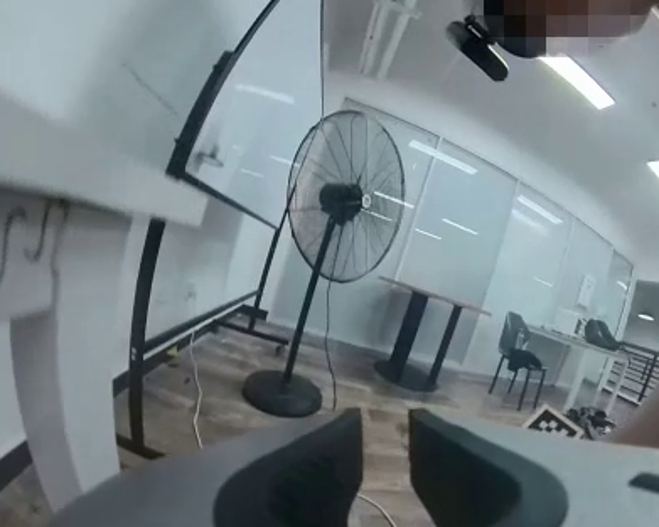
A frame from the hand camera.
Estimate how far from the lens the surface at (385, 359) is. Measure in meters. Just the number.
2.32
Next: depth of the surface at (287, 260) minus depth of the surface at (420, 300). Measure in meters. Just the number.
0.64
From the camera, how far is the surface at (597, 251) (meters)? Just the number.
2.56
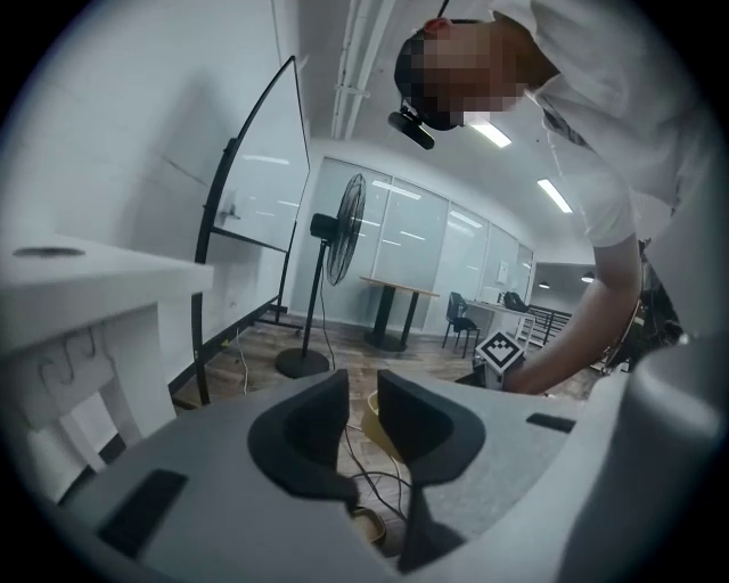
Estimate how far from the lens the surface at (381, 293) is. Measure in meters. Just the number.
2.65
Next: depth of the surface at (508, 186) minus depth of the surface at (262, 170). Measure in meters. Just the number.
2.10
From the camera, how far is the surface at (398, 282) (meters)? Just the number.
2.69
